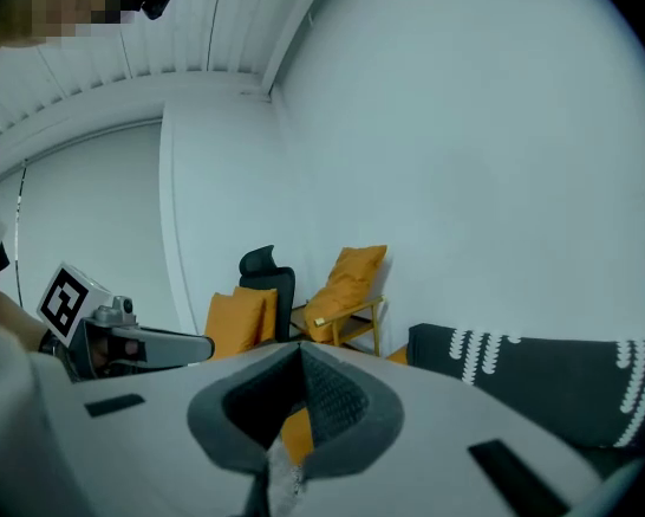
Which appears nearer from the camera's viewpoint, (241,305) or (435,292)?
(435,292)

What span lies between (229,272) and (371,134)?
1.17 m

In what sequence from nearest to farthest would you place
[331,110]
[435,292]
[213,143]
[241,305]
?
[435,292] → [241,305] → [331,110] → [213,143]

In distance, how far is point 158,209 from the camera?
968 millimetres

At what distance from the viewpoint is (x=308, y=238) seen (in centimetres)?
136.4

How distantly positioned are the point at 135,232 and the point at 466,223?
1857mm

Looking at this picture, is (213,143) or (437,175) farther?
(213,143)

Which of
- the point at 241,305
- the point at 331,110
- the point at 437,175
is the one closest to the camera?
the point at 437,175

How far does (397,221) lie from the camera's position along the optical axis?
2.496ft

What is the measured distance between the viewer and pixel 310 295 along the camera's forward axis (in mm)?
1391

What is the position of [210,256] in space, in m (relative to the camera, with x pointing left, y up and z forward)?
(0.741, 0.015, 1.052)

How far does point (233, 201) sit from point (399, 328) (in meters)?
1.30

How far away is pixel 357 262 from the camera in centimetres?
78.7

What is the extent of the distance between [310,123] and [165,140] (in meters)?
1.11

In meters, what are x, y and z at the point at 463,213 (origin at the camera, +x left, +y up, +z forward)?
(-0.486, 0.150, 0.530)

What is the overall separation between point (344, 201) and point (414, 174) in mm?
430

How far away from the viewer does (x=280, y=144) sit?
136.4 cm

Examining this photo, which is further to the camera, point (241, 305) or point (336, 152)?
point (336, 152)

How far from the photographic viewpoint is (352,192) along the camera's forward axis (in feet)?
3.09

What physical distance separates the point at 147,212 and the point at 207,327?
3.196ft

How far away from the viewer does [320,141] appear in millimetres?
1059

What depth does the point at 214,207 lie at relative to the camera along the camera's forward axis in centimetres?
108.0

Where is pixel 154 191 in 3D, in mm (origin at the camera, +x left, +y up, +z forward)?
(1258, 517, 956)
